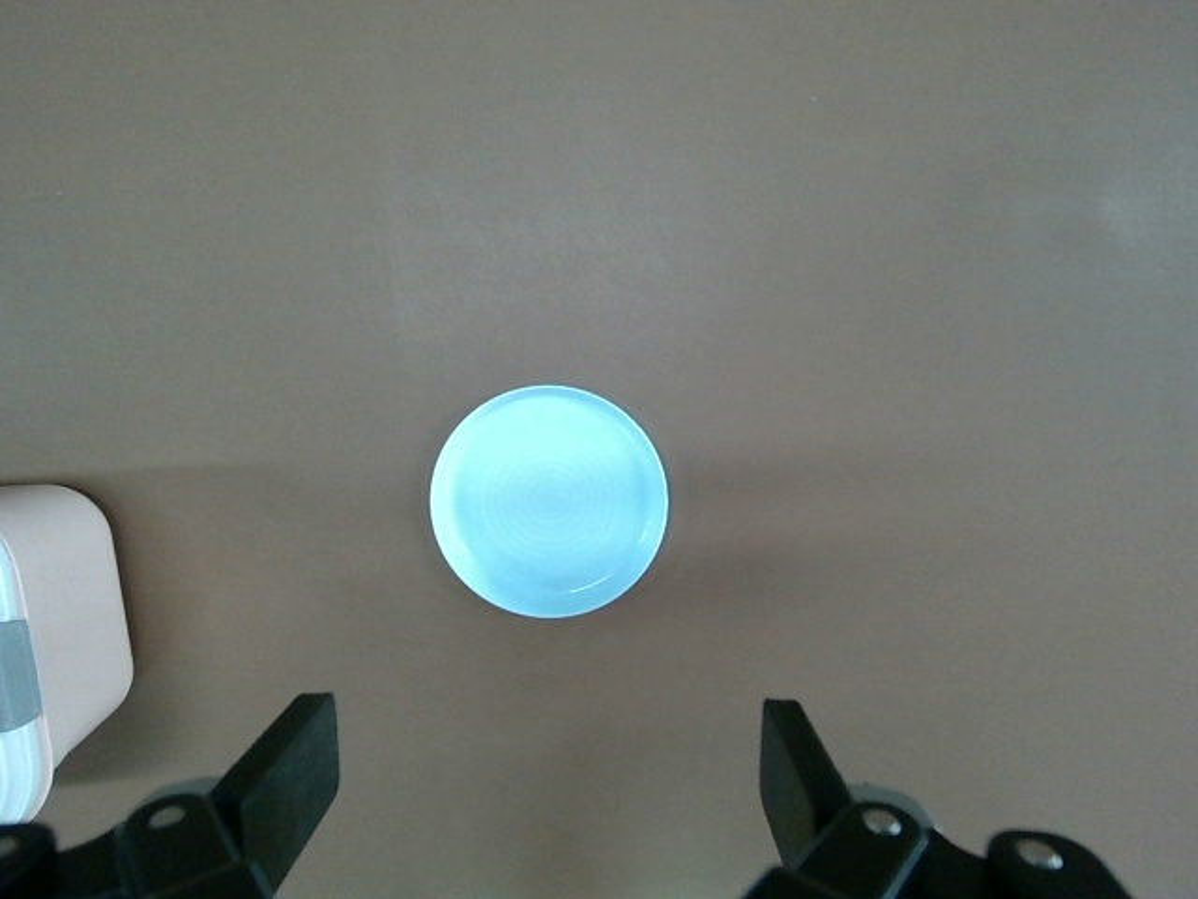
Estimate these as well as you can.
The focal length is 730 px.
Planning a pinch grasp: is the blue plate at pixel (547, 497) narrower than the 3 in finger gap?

No.

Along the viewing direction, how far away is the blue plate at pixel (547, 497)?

580 mm.

